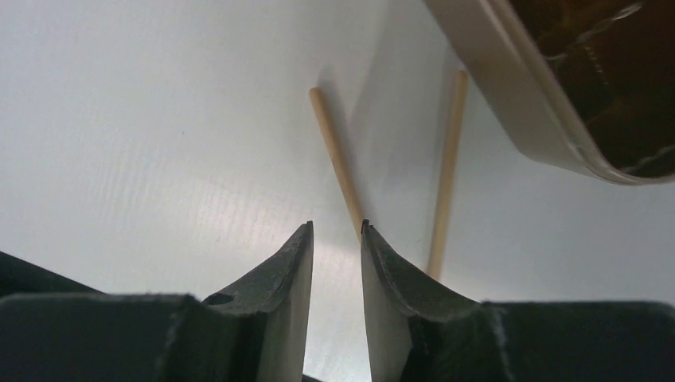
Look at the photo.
Operator: Depth to the surface at (480, 335), please. Give it in inches. Number only.
Robot: 1.4
Operator: I need the actual distance from the surface at (259, 239) to the surface at (79, 231), not the on-screen one. Give it in inches. Number only.
Robot: 4.1
Operator: Compute the depth of the surface at (583, 51) in camera coordinates. Give it in inches. Number only.
Robot: 5.5
